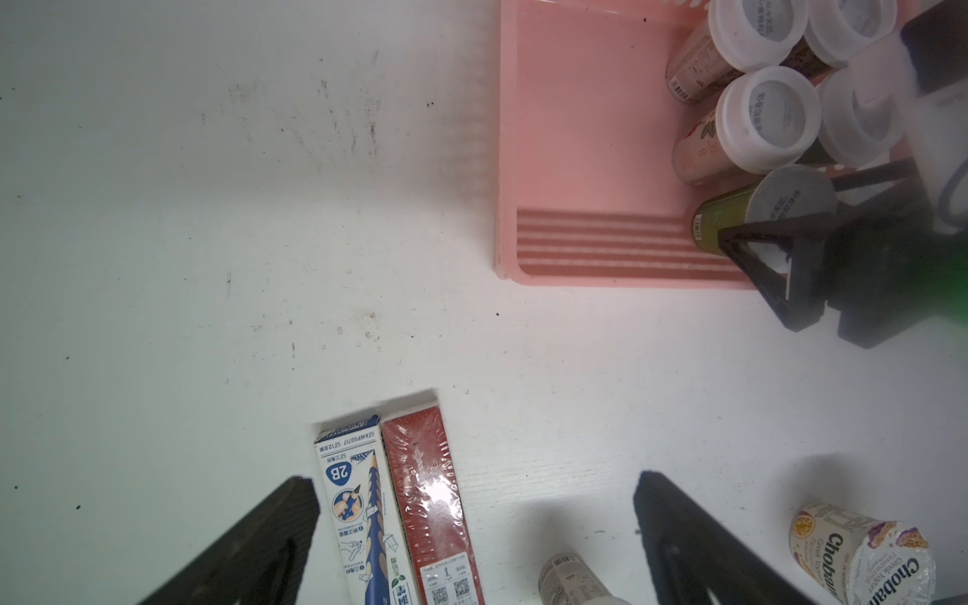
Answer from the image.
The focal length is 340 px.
Could you estimate how far the red box at (432,494) is from the fingertips of the gripper?
Straight-line range from the fingertips to the red box at (432,494): 19.7 cm.
my fingertips and the wide Chobani cup at (864,560), less than 100 cm apart?
Yes.
